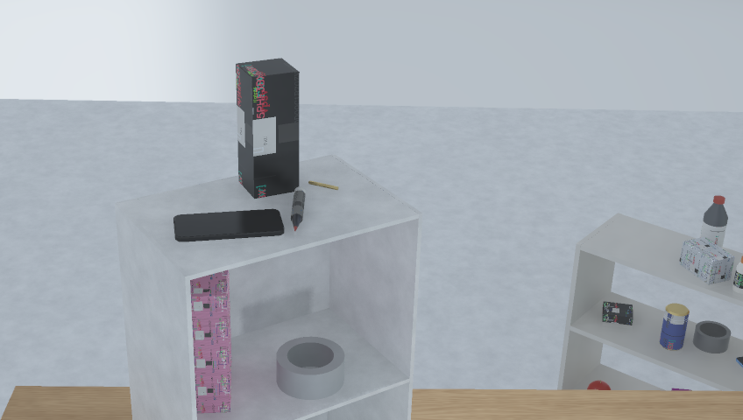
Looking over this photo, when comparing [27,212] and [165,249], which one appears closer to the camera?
[165,249]

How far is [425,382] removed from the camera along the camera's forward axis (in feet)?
12.58

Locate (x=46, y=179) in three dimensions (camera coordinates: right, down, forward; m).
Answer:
(-1.580, -0.147, 5.257)

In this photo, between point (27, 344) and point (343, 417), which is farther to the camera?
point (27, 344)

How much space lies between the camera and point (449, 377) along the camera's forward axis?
3867 mm

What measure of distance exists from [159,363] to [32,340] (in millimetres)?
2549

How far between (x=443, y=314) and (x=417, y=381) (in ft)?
1.56

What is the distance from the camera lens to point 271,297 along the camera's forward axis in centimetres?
189.6

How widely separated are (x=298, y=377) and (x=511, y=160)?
405.8 centimetres

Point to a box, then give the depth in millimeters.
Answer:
(268, 127), 1642 millimeters

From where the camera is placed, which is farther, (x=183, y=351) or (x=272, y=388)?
(x=272, y=388)

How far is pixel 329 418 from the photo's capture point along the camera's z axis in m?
2.08

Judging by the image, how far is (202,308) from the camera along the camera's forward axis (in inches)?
63.08

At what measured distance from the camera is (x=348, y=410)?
2007 mm

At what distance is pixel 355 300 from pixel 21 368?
2.33m

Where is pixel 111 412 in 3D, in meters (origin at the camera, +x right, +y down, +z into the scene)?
(-0.525, 0.410, 2.185)

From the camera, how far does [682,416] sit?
2.23 metres

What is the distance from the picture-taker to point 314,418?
6.795 ft
